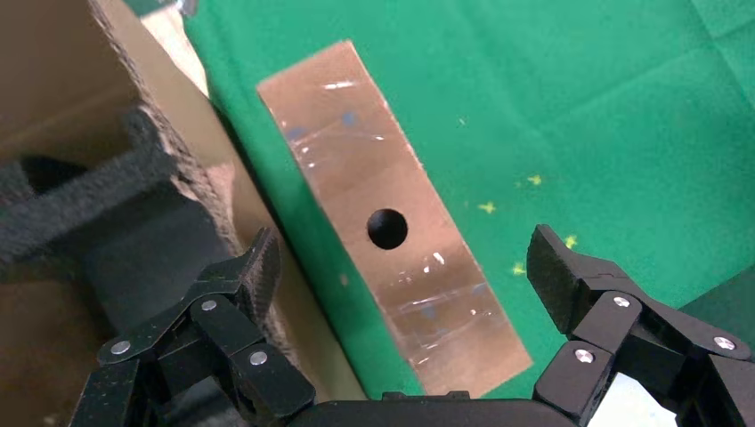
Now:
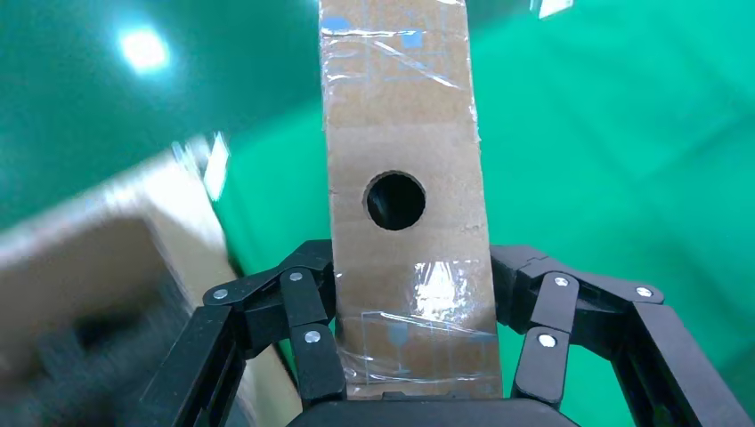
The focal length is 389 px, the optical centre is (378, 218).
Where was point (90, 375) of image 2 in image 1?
[32, 227]
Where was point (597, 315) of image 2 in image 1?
on the gripper
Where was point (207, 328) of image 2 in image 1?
on the gripper
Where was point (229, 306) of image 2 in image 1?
on the gripper
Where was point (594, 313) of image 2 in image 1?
on the gripper
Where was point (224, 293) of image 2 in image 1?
on the gripper
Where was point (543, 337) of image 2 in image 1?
on the gripper
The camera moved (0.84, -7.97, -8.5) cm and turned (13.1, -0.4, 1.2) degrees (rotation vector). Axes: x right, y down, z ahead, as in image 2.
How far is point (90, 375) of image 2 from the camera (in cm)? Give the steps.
In image 1: (32, 227)
Lens distortion: small
Without the rotation = (32, 227) rotated by (-13.1, 0.4, -1.2) degrees = (26, 325)
Shift in x = 26 − 90 = -64 px
Pixels from centre = 26 − 378 = -352 px
Depth = (focal length × move right − pixels from centre × move ahead) ÷ shift = (389 × 0.84 − (-352) × (-8.5)) ÷ (-64) = (326.76 − 2992) ÷ (-64) = -2665.24 ÷ (-64) = 41.6 cm
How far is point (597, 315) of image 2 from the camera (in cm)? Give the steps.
In image 1: it moves with the camera, so can't triangulate
Depth ≈ 10.9 cm
